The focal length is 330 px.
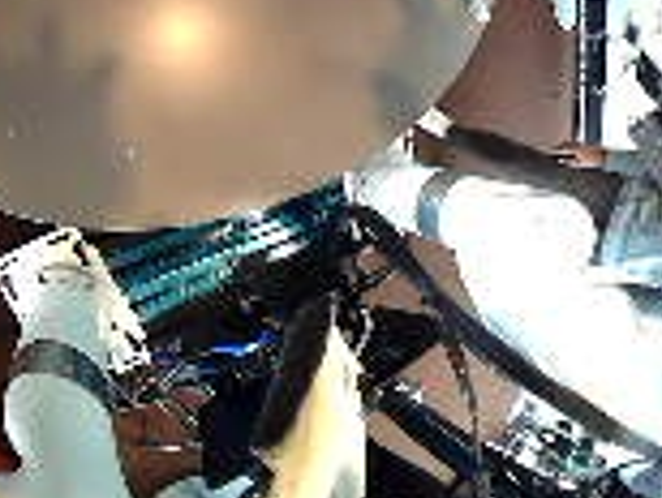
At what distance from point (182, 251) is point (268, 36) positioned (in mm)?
260

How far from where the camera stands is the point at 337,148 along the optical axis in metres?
0.36

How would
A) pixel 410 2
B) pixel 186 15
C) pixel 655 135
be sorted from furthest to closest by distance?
pixel 410 2, pixel 186 15, pixel 655 135

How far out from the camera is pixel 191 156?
289 millimetres

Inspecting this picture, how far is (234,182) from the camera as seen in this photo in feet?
1.05

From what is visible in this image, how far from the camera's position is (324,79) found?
1.044ft

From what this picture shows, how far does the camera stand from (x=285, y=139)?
0.33 m

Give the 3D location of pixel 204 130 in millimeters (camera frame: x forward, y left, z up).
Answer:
(286, 120, 101)

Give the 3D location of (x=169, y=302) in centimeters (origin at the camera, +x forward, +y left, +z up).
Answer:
(40.7, 20.2, -7.2)

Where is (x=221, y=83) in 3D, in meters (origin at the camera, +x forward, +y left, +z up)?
(0.274, 0.107, 0.143)

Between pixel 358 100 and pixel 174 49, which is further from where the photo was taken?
pixel 358 100

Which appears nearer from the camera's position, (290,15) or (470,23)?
(290,15)

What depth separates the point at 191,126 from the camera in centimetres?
27.9

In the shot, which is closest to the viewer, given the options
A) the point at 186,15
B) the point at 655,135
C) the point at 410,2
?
the point at 655,135

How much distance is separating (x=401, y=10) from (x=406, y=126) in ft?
0.49

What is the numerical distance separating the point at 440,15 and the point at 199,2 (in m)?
0.31

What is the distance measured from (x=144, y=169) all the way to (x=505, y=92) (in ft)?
6.59

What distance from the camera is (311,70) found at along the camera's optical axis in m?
0.31

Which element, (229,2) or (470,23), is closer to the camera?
(229,2)

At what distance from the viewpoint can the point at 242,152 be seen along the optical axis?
31.2cm

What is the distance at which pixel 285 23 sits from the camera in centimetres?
27.5

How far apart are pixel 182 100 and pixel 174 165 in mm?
57

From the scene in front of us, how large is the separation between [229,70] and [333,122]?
12.3 cm
